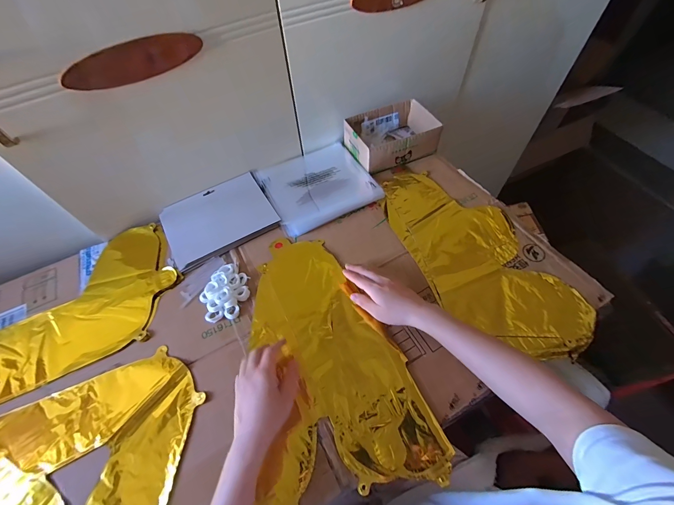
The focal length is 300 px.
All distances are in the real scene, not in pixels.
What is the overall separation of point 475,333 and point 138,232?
64.7cm

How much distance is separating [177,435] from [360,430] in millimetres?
252

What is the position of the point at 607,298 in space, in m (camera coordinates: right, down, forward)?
(0.459, 0.078, 0.512)

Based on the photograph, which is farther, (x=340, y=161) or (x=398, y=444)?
(x=340, y=161)

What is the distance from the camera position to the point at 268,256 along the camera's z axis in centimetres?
56.5

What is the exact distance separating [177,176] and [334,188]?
32.9cm

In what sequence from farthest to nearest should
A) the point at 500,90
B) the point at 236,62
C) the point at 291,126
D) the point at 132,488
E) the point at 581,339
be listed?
the point at 500,90 > the point at 291,126 > the point at 236,62 > the point at 581,339 > the point at 132,488

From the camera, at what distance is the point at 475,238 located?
1.860 ft

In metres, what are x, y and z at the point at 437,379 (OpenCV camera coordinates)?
(0.150, 0.190, 0.452)

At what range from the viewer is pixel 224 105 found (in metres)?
0.63

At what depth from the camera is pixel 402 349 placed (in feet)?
1.54

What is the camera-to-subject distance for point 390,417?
16.62 inches

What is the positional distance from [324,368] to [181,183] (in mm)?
482

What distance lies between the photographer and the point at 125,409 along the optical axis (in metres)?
0.43

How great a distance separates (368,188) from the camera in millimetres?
640

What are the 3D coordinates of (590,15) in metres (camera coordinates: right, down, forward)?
(0.700, -0.655, 0.835)

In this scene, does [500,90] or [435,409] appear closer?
[435,409]

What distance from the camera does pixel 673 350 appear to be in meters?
0.75

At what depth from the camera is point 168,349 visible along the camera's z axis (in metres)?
0.48

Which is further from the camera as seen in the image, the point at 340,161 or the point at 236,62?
the point at 340,161

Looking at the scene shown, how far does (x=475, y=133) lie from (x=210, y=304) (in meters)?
1.19

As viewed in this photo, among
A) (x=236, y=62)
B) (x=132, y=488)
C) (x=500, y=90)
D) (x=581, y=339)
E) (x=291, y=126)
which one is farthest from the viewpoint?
(x=500, y=90)

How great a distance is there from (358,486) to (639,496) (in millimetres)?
277
